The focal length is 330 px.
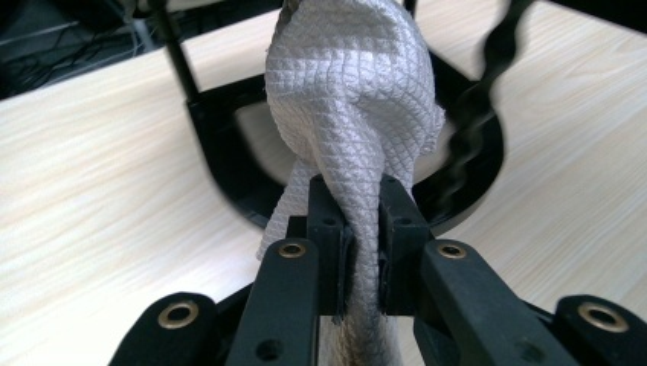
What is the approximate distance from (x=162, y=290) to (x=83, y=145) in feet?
0.618

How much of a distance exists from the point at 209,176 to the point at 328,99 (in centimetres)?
21.7

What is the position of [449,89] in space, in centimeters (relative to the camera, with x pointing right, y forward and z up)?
(12.7, 32.9, 9.3)

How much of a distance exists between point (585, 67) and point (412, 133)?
37.9 centimetres

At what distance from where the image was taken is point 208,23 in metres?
1.725

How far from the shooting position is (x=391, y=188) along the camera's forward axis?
9.6 cm

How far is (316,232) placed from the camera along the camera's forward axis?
7.8 centimetres

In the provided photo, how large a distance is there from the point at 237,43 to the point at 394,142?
385mm

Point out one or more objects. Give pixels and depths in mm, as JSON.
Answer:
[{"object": "white quilted cloth", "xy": [354, 98], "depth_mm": 89}]

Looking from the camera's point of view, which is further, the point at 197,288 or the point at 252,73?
the point at 252,73

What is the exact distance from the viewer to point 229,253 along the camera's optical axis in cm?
23.3

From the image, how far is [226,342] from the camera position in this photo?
62 mm

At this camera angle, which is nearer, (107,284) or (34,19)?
(107,284)

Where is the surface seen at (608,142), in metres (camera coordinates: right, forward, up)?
(0.249, 0.284, 0.035)

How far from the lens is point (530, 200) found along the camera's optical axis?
25.0cm

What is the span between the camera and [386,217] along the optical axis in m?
0.083

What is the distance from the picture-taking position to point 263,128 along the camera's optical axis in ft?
1.024

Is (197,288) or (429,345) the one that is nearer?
(429,345)
